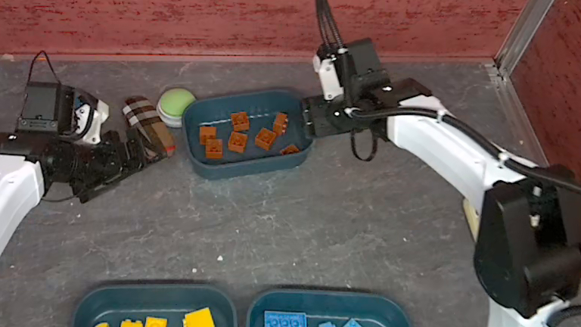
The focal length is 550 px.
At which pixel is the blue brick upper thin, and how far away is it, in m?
(288, 322), 0.849 m
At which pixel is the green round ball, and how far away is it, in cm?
(170, 106), 112.5 cm
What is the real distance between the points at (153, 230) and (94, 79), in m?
0.403
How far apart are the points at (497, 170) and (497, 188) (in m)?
0.033
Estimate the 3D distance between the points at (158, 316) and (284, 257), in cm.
23.5
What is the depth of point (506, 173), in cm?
54.7
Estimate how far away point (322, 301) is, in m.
0.899
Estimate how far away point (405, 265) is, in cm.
93.5
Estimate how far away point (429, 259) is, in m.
0.950
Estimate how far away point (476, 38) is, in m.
1.250
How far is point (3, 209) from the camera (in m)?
0.538
